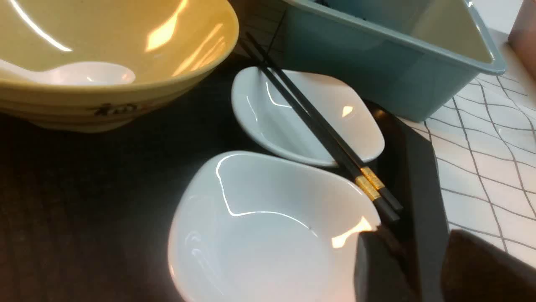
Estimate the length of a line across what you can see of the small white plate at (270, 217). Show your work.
Real span ≈ 13.1 cm
Edge pixels: (171, 226), (375, 226)
Span in the image = 375 - 171 = 204 px
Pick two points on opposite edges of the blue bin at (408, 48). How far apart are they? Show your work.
Real span ≈ 20.5 cm
Edge pixels: (284, 60), (503, 60)
Span in the image = 503 - 284 = 219 px
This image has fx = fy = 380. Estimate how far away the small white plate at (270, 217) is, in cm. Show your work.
Depth = focal length × real span / span in the image = 380 × 13.1 / 204 = 24.4 cm
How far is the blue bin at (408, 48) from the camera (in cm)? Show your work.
Depth = focal length × real span / span in the image = 380 × 20.5 / 219 = 35.6 cm
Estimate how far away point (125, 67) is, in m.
0.308
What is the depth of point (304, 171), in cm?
27.3
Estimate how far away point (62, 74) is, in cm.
27.7
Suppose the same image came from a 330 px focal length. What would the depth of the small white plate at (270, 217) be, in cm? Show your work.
Depth = focal length × real span / span in the image = 330 × 13.1 / 204 = 21.2 cm
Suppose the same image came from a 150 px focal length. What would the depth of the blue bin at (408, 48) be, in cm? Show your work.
Depth = focal length × real span / span in the image = 150 × 20.5 / 219 = 14.0 cm
